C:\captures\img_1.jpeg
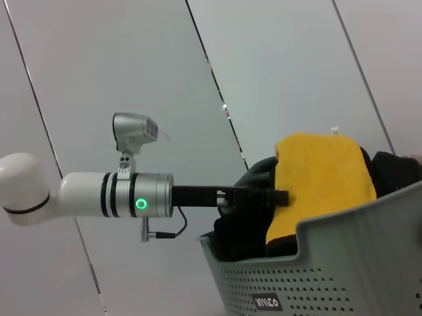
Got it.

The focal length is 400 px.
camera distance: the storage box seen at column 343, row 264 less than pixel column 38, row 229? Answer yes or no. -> yes
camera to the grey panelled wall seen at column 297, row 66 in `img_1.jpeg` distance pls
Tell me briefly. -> Roughly 74.6 centimeters from the viewpoint.
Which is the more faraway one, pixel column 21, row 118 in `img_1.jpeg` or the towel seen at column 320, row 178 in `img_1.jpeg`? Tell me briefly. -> The farther one is pixel column 21, row 118 in `img_1.jpeg`.
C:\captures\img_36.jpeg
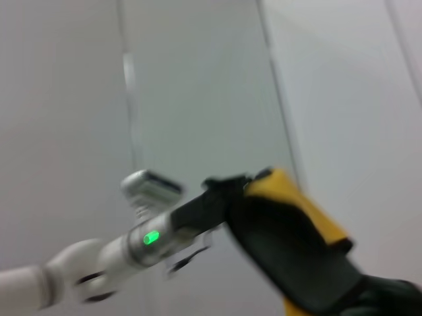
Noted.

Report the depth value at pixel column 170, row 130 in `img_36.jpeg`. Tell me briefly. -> 92.0 centimeters.
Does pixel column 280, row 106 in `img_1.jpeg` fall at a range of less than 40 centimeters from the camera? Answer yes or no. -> no
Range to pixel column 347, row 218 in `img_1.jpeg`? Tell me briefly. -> Roughly 36.6 centimeters from the viewpoint.
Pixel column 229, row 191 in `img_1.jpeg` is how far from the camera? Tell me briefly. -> About 50.7 centimeters.
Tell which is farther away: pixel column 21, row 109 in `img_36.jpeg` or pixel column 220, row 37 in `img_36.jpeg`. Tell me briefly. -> Pixel column 220, row 37 in `img_36.jpeg` is farther.
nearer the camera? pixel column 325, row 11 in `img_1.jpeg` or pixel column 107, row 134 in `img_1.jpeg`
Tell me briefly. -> Closer: pixel column 325, row 11 in `img_1.jpeg`
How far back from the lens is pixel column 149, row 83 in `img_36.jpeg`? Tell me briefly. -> Somewhere near 94.6 centimeters.
